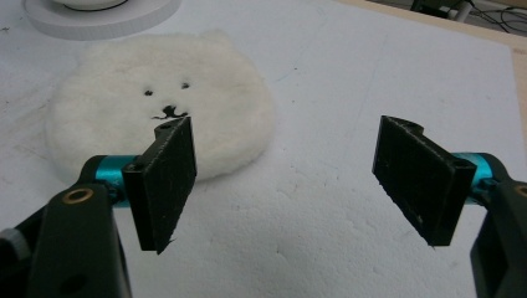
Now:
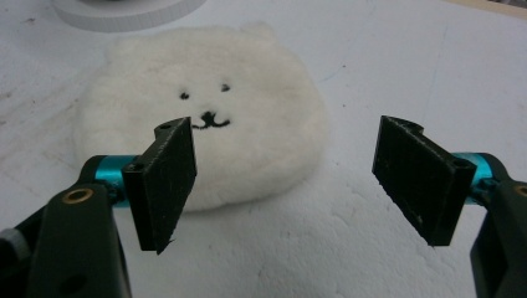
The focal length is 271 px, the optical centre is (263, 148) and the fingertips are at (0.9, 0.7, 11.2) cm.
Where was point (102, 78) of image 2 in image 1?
[73, 77]
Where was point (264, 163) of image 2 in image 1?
[214, 144]
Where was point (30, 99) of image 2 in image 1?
[3, 100]
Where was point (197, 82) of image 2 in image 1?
[160, 81]
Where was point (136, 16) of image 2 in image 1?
[107, 26]
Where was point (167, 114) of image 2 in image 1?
[132, 108]
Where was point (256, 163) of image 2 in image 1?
[207, 145]
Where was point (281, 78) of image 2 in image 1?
[234, 77]
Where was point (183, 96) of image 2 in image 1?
[147, 92]
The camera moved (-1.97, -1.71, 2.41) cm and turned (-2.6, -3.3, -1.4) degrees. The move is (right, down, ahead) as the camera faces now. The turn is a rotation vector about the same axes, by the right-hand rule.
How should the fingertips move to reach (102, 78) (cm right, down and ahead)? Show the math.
In image 1: (73, 77)
Lens distortion: small
With the camera's turn undone = (73, 77) rotated by (2.6, 3.3, 1.4) degrees = (95, 62)
Shift in y = 62 - 78 = -16 px
Pixels from centre = 62 - 148 = -86 px
Depth = (focal length * move down - pixels from centre * move ahead) / shift = (271 * (-1.71) - (-86) * 2.41) / (-16) = (-463.41 - (-207.26)) / (-16) = -256.15 / (-16) = 16.0 cm
Right of the camera = (x - centre x) * depth / focal length = (102 - 263) * 16.0 / 271 = -9.5 cm
Down from the camera = (y - centre y) * depth / focal length = (78 - 148) * 16.0 / 271 = -4.1 cm
From the fingertips = (right, down, depth) - fingertips = (-9.5, -4.1, 16.0) - (0.9, 0.7, 11.2) = (-10.4, -4.8, 4.8) cm
Between the fingers? no
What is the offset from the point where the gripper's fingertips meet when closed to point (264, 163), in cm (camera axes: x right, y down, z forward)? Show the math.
In image 1: (214, 144)
Lens distortion: small
With the camera's turn undone = (214, 144) rotated by (2.6, 3.3, 1.4) degrees = (230, 131)
Shift in x = 230 - 264 = -34 px
Pixels from centre = 230 - 263 = -33 px
Depth = (focal length * move right - pixels from centre * move ahead) / shift = (271 * (-1.97) - (-33) * 2.41) / (-34) = (-533.87 - (-79.53)) / (-34) = -454.34 / (-34) = 13.4 cm
Right of the camera = (x - centre x) * depth / focal length = (264 - 263) * 13.4 / 271 = 0.0 cm
Down from the camera = (y - centre y) * depth / focal length = (163 - 148) * 13.4 / 271 = 0.7 cm
From the fingertips = (right, down, depth) - fingertips = (0.0, 0.7, 13.4) - (0.9, 0.7, 11.2) = (-0.9, 0.0, 2.2) cm
Between the fingers? no
